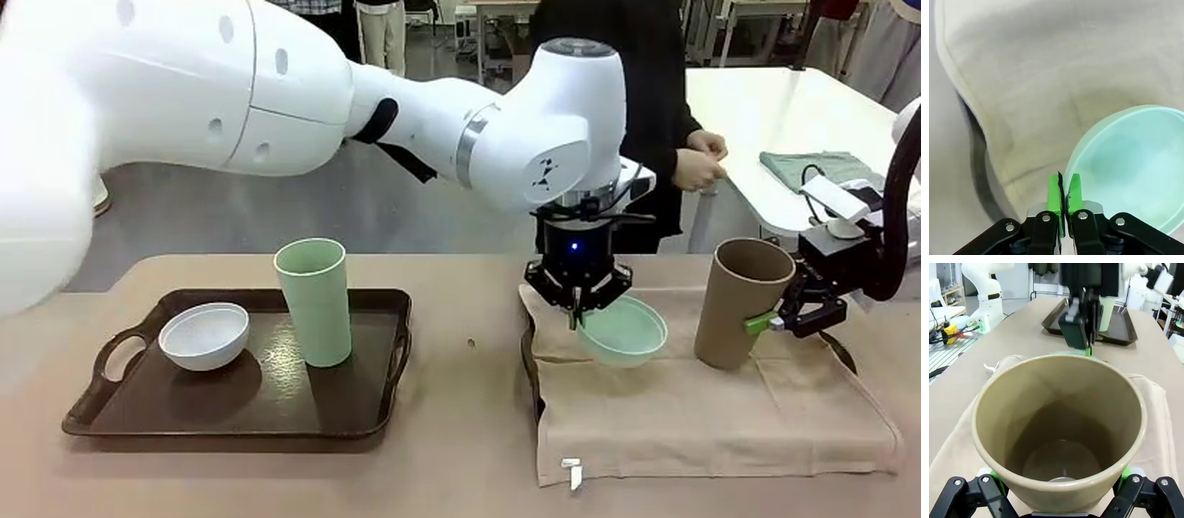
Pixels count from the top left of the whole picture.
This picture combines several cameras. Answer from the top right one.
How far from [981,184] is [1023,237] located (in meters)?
0.096

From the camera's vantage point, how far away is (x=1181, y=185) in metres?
0.165

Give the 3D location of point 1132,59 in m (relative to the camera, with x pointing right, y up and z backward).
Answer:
(0.065, 0.059, -0.190)

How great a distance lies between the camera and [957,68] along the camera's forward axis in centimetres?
17.0

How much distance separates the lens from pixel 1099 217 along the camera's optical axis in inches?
4.32

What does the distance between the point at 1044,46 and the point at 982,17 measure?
0.176ft

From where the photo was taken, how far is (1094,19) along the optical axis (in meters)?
0.176

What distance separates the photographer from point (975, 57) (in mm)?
171

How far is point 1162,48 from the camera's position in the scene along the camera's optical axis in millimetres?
189

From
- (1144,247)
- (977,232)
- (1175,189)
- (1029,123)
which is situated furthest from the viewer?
(977,232)

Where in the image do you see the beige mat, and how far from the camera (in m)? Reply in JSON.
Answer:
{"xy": [1095, 38], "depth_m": 0.182}

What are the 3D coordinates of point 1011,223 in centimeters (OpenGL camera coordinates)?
(-2.2, -4.6, -10.6)

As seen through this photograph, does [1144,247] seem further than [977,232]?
No

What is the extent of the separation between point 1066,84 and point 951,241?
22.5 centimetres

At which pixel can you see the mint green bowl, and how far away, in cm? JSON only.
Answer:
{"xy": [1147, 169], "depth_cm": 16.3}

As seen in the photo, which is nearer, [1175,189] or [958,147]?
[1175,189]

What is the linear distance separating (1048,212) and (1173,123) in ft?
0.330

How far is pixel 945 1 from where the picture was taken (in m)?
0.175

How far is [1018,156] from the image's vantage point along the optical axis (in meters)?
0.203
